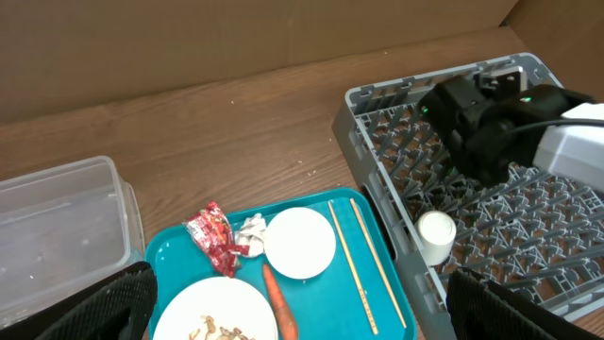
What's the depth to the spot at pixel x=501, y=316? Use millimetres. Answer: Close to 71 mm.
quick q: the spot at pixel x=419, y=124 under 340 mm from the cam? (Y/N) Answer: N
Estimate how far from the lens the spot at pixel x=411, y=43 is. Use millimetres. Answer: Depth: 831 mm.
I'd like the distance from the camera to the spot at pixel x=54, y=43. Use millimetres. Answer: About 519 mm from the camera.
